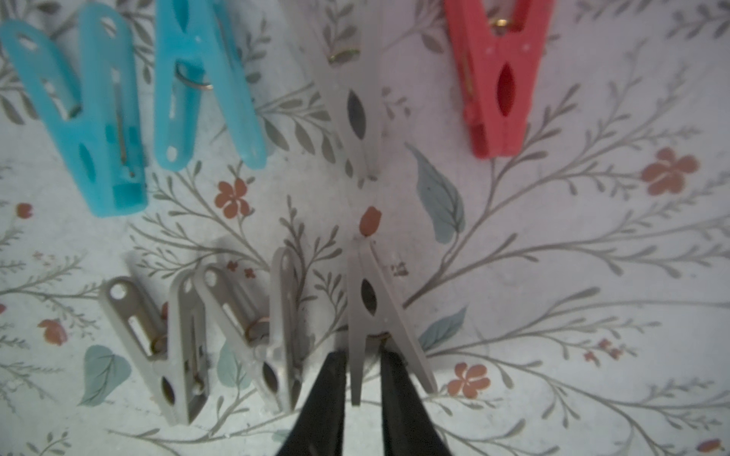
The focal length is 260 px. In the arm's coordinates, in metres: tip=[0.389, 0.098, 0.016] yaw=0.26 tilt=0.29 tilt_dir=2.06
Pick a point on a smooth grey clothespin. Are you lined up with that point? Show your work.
Smooth grey clothespin: pixel (376, 315)
Going straight down, the gripper lands at: (363, 368)
Offset right in the image ≈ 0.005 m
Offset up in the image ≈ 0.026 m
Image right, in the arm's axes = (cos(yaw), sin(yaw)) = (cos(0.26), sin(0.26)) = (0.966, 0.257)
Image up, in the arm's axes = (-sin(yaw), cos(yaw)) = (-0.257, 0.966)
Move = offset right × image right + offset up × image up = 0.005 × (0.966, 0.257) + 0.026 × (-0.257, 0.966) = (-0.002, 0.026) m
New position = tip + move = (0.389, 0.098) + (-0.002, 0.026) = (0.387, 0.124) m
Distance to move = √((-0.002)² + 0.026²) = 0.026 m
Lined up (within 0.02 m)? 0.026 ≥ 0.02, so no
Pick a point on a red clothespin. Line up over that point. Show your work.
Red clothespin: pixel (498, 62)
Going straight down, the gripper lands at: (363, 368)
Offset right in the image ≈ 0.034 m
Offset up in the image ≈ 0.093 m
Image right, in the arm's axes = (cos(yaw), sin(yaw)) = (cos(0.26), sin(0.26)) = (0.966, 0.257)
Image up, in the arm's axes = (-sin(yaw), cos(yaw)) = (-0.257, 0.966)
Move = offset right × image right + offset up × image up = 0.034 × (0.966, 0.257) + 0.093 × (-0.257, 0.966) = (0.009, 0.099) m
New position = tip + move = (0.389, 0.098) + (0.009, 0.099) = (0.398, 0.197) m
Distance to move = √(0.009² + 0.099²) = 0.099 m
Already lined up (within 0.02 m)? 0.099 ≥ 0.02, so no
